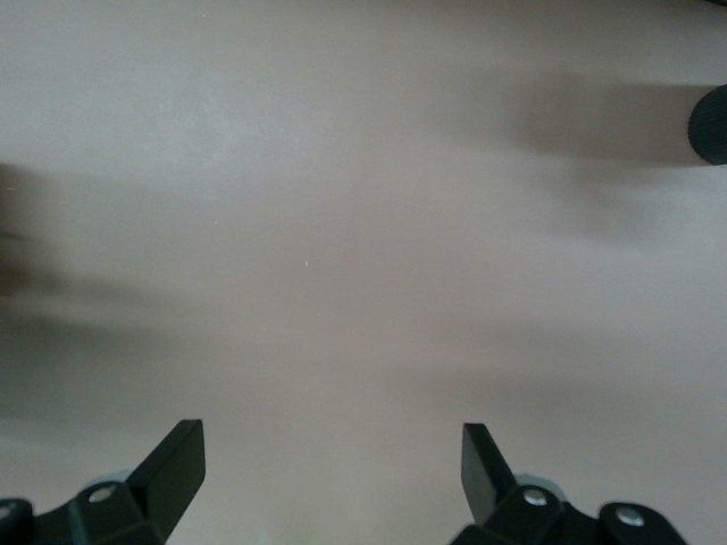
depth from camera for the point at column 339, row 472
Around 629 mm.
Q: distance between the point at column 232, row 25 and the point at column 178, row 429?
Roughly 546 mm in a straight line.
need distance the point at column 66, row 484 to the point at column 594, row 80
It comes to 919 mm.
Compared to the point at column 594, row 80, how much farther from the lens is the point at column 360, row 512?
The point at column 360, row 512 is 107 mm farther back.
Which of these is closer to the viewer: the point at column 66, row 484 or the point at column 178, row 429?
The point at column 178, row 429 is closer.
